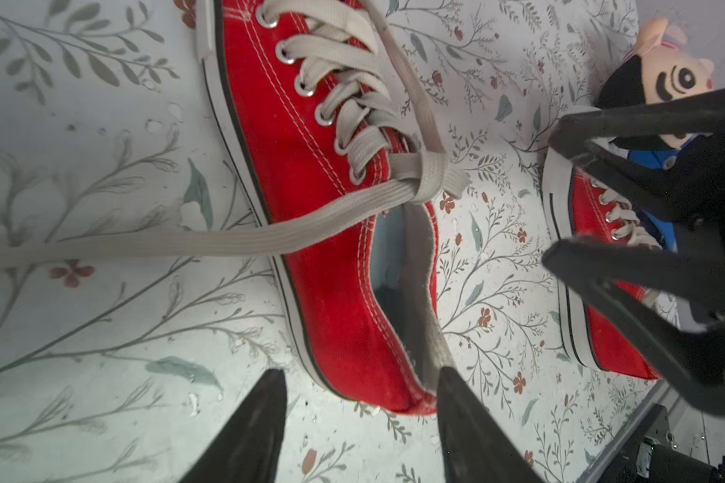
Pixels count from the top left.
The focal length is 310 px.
For alignment with the shoe at [587, 210], would you move the gripper left or right? Reply in plain English. From the hand's current position, the shoe at [587, 210] is to the right.
After going 9 centimetres forward, am I still short of the shoe at [587, 210]? (Y/N) Y
